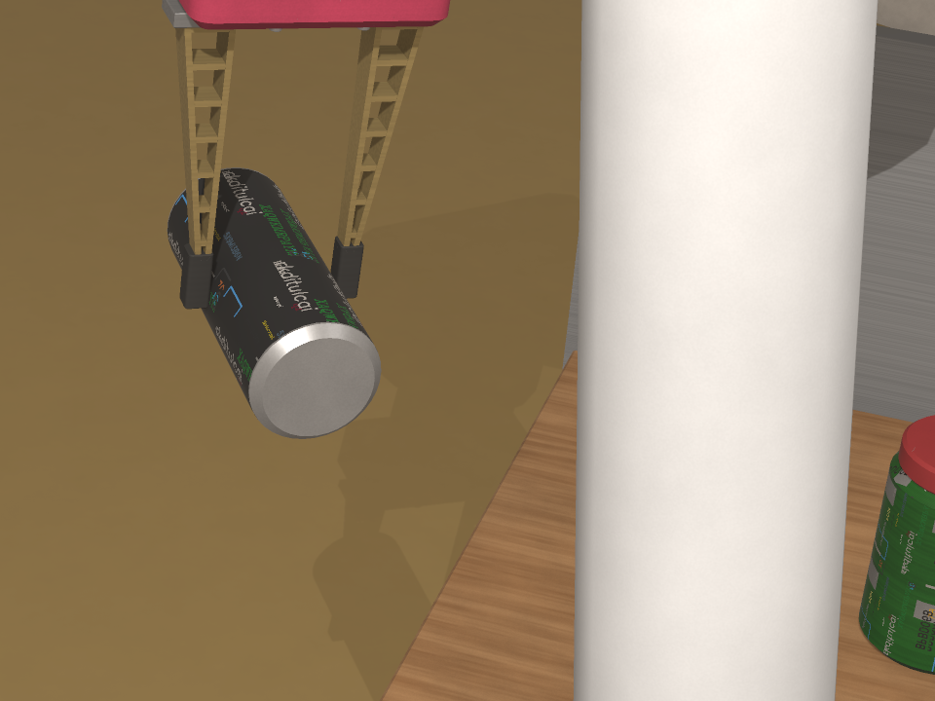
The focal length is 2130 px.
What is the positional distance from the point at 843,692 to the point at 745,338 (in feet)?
1.98

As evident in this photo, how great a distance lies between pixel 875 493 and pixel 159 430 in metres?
1.43

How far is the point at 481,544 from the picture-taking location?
4.064ft

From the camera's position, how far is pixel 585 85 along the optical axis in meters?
0.59

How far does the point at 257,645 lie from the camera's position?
2.24 meters

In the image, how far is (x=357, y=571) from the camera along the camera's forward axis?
2377 mm

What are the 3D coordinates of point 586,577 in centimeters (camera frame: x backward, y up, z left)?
(-63.7, -6.8, -3.6)

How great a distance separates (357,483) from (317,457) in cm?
7.4

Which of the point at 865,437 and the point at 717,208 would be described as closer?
the point at 717,208

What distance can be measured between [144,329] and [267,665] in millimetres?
745

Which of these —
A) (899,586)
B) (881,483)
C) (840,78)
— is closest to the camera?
(840,78)

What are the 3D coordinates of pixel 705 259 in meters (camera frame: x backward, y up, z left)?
(-0.573, 0.025, -0.064)

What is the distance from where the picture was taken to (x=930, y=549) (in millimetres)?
1124

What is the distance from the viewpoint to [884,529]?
1.15 m

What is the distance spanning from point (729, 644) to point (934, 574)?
1.784 feet

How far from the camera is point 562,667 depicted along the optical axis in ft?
3.74

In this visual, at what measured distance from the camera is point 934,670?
115.5 centimetres

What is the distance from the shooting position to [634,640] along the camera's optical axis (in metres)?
0.62

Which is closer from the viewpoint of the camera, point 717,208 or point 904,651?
point 717,208

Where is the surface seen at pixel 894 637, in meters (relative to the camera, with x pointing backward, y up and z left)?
(-1.158, -0.156, -0.232)

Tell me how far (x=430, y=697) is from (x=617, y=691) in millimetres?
485

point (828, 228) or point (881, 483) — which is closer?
point (828, 228)

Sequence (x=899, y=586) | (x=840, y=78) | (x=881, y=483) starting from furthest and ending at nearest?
1. (x=881, y=483)
2. (x=899, y=586)
3. (x=840, y=78)
